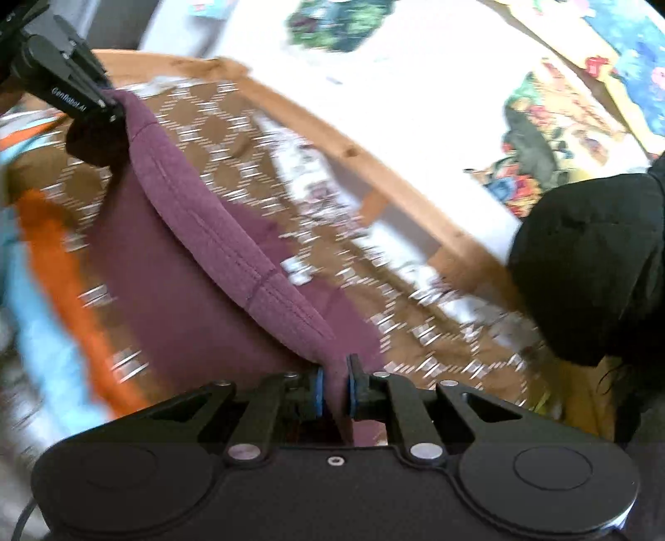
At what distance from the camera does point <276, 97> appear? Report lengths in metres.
0.641 metres

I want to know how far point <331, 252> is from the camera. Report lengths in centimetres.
52.0 centimetres

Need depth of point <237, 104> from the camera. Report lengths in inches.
20.9 inches

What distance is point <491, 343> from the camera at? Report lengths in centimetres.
43.4 centimetres

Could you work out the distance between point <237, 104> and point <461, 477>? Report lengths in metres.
0.667 metres

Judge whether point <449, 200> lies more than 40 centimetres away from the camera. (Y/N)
Y

